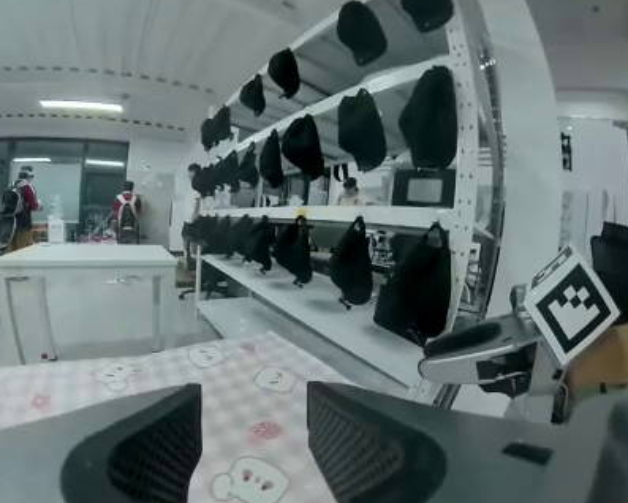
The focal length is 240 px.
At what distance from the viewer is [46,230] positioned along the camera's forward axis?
2.374 metres

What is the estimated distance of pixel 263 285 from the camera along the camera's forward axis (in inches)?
45.08

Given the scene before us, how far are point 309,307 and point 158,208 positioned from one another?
13.531 ft

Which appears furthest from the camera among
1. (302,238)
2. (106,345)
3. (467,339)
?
(106,345)

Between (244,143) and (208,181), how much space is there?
0.510 metres

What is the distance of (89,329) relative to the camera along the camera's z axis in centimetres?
129.0

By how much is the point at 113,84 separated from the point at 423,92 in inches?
144.08

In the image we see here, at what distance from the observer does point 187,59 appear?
6.627 ft

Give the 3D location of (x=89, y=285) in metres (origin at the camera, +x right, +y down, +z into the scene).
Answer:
(-2.709, 0.382, 2.065)

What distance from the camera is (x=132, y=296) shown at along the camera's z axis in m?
2.108

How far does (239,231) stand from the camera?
3.895ft

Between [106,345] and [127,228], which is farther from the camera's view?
[127,228]

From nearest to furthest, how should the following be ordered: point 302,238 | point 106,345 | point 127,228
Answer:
point 302,238, point 106,345, point 127,228

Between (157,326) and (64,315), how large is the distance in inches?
45.06

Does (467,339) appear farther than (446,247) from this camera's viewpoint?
No

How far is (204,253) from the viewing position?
174.5 centimetres

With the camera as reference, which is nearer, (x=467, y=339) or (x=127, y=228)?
(x=467, y=339)

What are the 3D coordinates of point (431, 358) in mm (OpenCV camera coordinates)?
(128, 109, 235)

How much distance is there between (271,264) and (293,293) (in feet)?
0.556

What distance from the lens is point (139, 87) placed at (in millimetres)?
2287

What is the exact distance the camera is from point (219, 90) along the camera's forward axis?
2.748 metres

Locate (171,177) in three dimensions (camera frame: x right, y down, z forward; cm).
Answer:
(-265.0, -148.0, 392.9)

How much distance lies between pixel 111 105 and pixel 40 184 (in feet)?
6.581
